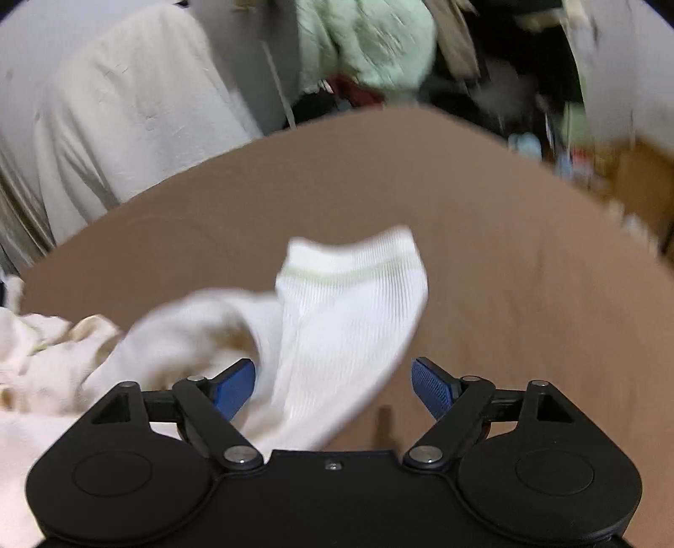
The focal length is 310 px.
Q: How far does the spot at 120,464 lie from the point of view of this shot (mm)?
A: Approx. 42 mm
Q: How far does the spot at 164,160 lie from the point of view of this shot (mm)?
A: Approx. 819 mm
Q: How far does the spot at 108,497 lie from the point of view of this shot (mm)?
A: Approx. 33 mm
Q: How far does the spot at 103,101 lie from the point of view of this shot (mm)?
A: Approx. 637 mm
Q: How far does the spot at 514,440 lie from the point of view of this shot (mm)?
A: Approx. 53 mm
Q: How far does the spot at 506,294 lie from the point of view of this shot (mm)?
A: Approx. 213 mm
Q: Say the depth of the spot at 185,145. In mm, please.
A: Approx. 822 mm
